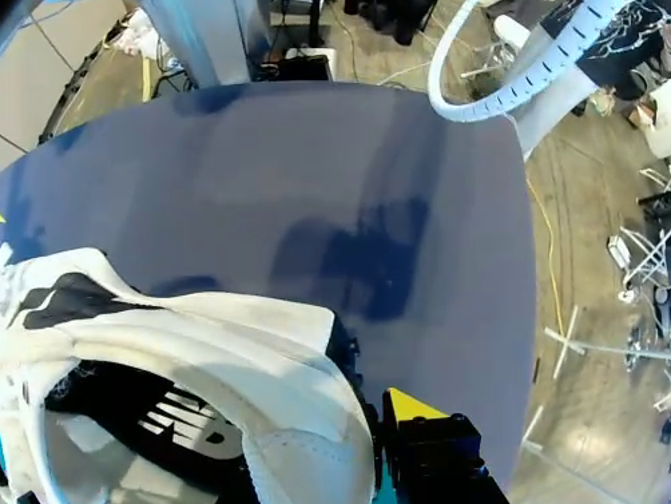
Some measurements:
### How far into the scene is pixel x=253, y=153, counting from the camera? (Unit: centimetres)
about 42.3 cm

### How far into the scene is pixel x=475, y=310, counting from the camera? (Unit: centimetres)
about 39.9 cm

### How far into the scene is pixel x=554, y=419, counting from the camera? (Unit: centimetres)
about 110.1 cm

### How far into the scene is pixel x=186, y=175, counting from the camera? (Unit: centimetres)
about 41.1 cm

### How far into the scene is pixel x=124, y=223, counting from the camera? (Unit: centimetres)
about 39.2 cm

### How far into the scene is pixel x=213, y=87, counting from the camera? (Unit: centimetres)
about 44.4 cm

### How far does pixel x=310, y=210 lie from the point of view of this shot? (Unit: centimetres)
about 41.1 cm

